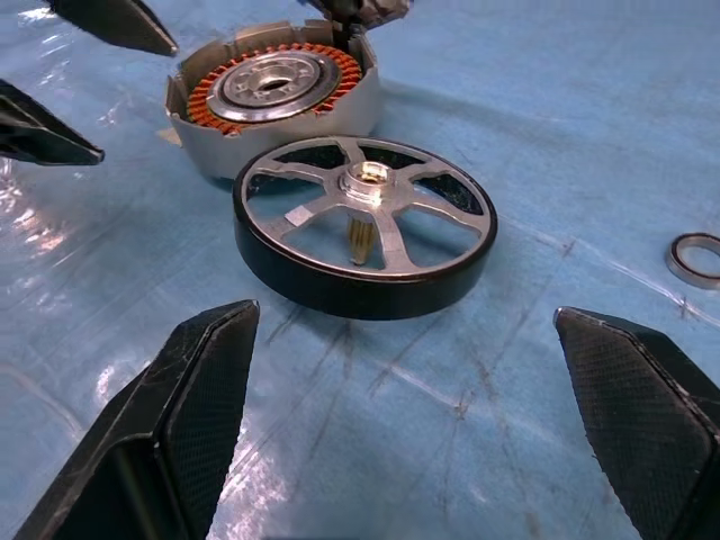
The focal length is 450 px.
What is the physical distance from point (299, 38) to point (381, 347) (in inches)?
6.71

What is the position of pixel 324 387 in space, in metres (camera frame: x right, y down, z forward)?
(-0.009, 0.034, 0.135)

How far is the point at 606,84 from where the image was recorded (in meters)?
0.220

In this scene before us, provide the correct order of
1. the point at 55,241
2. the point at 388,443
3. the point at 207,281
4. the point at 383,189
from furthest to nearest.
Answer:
the point at 55,241
the point at 207,281
the point at 383,189
the point at 388,443

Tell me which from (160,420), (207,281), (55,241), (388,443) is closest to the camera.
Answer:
(160,420)

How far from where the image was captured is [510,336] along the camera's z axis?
5.41 inches

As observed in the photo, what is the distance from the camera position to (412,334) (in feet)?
0.466

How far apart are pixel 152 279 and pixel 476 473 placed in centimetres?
13.4

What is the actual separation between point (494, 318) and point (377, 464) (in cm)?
5.8

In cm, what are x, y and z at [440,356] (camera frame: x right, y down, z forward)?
(2.6, 2.5, 13.6)

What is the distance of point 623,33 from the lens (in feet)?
0.815

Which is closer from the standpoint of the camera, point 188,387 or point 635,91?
point 188,387

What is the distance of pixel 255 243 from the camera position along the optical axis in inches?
5.19

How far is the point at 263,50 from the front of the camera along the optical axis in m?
0.224

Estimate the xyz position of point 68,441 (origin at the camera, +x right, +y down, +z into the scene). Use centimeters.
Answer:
(-8.8, 5.1, 13.5)

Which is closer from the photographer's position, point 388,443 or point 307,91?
point 388,443

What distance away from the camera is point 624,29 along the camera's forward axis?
25.0 cm

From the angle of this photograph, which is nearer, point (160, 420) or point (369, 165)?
point (160, 420)

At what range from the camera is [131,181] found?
0.713 ft

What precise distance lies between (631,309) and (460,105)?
0.129 metres

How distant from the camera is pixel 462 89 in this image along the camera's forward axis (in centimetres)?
22.8

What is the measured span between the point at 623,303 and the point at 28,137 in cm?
19.9

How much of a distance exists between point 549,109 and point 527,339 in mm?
130
